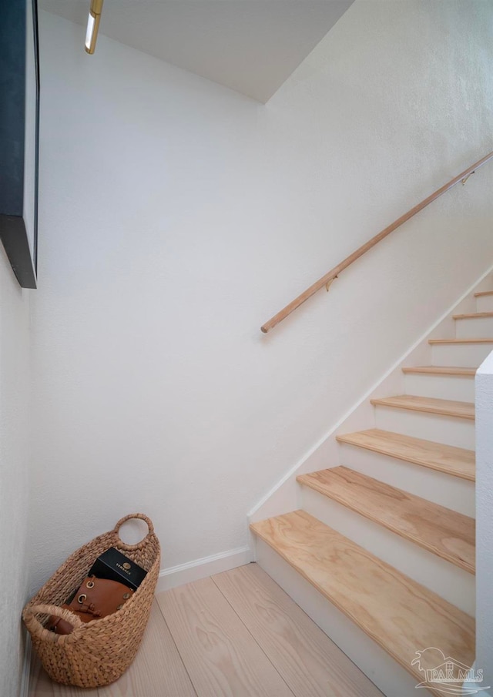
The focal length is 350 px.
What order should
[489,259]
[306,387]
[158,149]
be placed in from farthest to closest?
[489,259] → [306,387] → [158,149]

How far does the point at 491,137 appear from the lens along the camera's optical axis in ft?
8.68

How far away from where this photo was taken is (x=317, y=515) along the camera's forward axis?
167 cm

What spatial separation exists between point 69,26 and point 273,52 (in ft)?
2.49

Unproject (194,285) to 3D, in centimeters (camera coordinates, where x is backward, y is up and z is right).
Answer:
(-152, 28, -23)

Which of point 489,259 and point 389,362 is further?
point 489,259

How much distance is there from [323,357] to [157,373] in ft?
2.87

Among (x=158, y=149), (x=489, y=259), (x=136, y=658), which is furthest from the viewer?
(x=489, y=259)

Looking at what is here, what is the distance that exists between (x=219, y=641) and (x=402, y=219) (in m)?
2.18

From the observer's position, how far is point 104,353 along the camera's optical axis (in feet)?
4.42

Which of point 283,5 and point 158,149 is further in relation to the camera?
point 158,149

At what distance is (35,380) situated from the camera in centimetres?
124

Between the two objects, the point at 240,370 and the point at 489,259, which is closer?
the point at 240,370

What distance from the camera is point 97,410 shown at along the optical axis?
134 centimetres

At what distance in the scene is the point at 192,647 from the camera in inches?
47.0

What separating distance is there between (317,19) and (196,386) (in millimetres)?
1443

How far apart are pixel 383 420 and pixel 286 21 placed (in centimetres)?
182

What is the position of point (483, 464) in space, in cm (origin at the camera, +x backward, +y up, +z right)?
(-84, -28, 57)

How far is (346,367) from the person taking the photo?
6.31 ft

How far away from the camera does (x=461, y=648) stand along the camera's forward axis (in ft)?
3.09

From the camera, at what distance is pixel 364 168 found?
2.01 metres

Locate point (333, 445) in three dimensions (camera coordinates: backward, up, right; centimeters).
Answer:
(-186, -52, 47)

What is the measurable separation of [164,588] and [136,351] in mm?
1004
